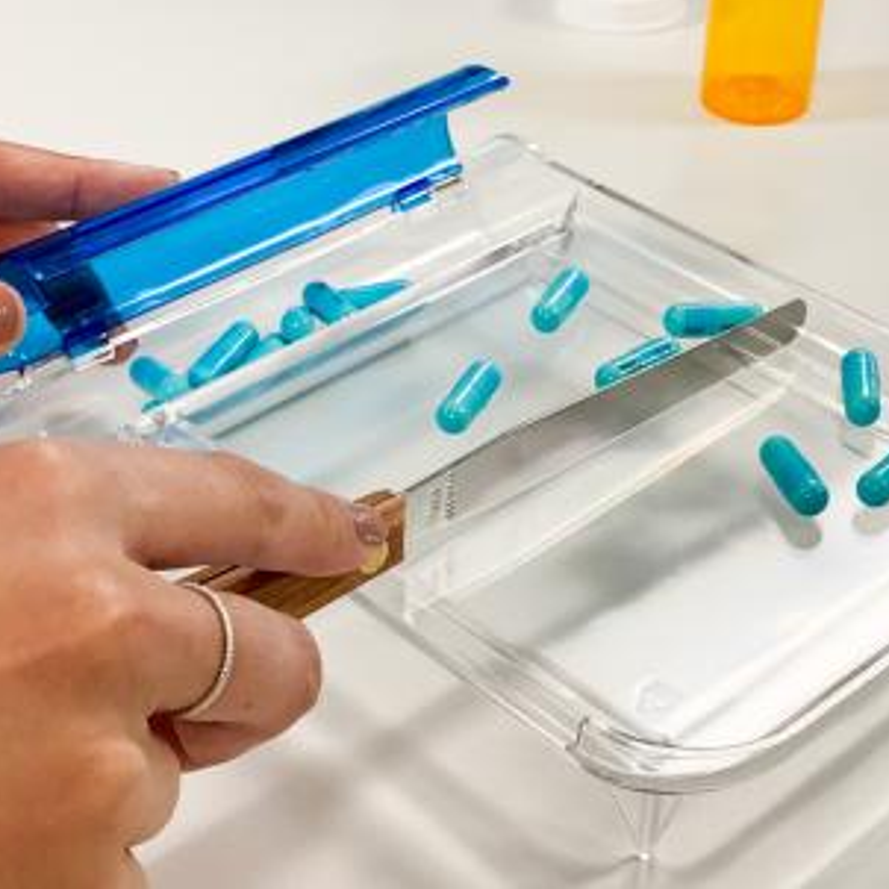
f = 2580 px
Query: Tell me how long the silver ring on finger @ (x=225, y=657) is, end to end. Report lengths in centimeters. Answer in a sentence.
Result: In the real world, the longest dimension of the silver ring on finger @ (x=225, y=657) is about 1.7 cm.
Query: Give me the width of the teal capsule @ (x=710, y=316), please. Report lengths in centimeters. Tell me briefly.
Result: The teal capsule @ (x=710, y=316) measures 0.6 cm across.
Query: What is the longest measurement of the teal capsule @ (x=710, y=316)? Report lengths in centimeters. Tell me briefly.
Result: The length of the teal capsule @ (x=710, y=316) is about 1.9 cm.
